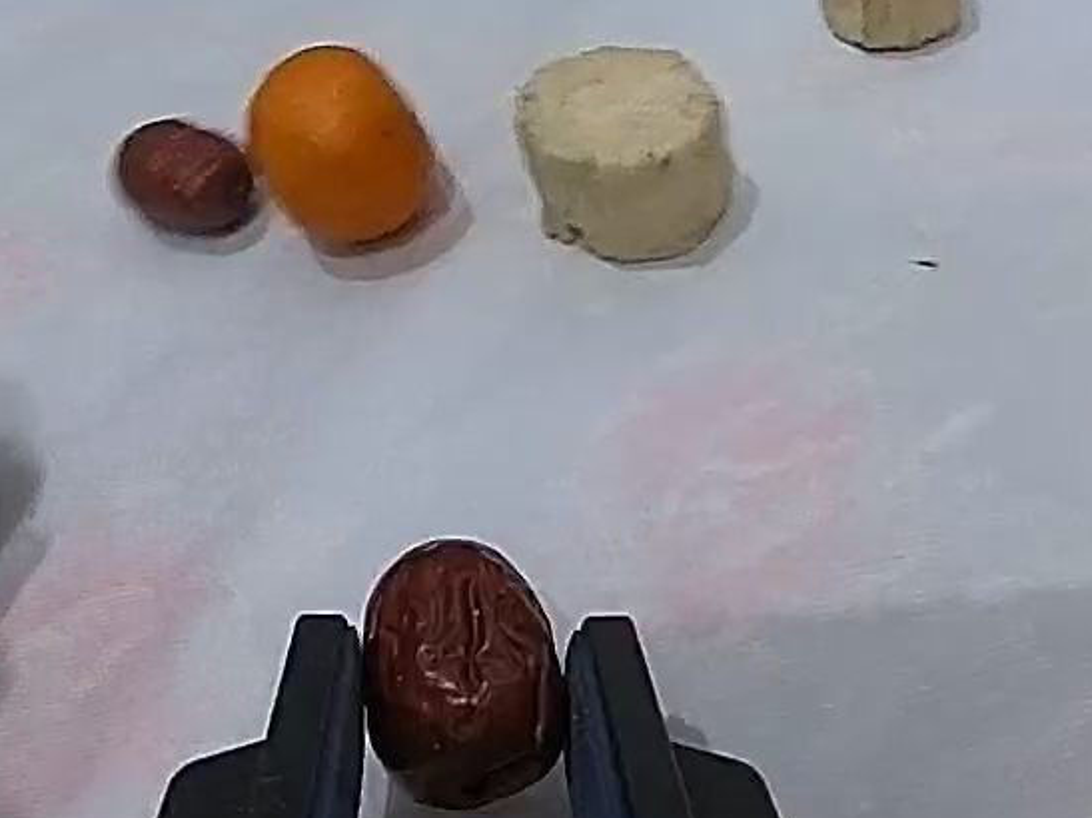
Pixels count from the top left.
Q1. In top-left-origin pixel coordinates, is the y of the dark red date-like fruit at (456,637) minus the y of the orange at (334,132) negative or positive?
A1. positive

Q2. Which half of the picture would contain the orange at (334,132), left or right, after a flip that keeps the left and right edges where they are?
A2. left

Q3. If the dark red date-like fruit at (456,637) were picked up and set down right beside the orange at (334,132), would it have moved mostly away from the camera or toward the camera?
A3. away from the camera

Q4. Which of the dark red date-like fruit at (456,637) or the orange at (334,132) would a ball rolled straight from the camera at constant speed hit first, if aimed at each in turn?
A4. the dark red date-like fruit

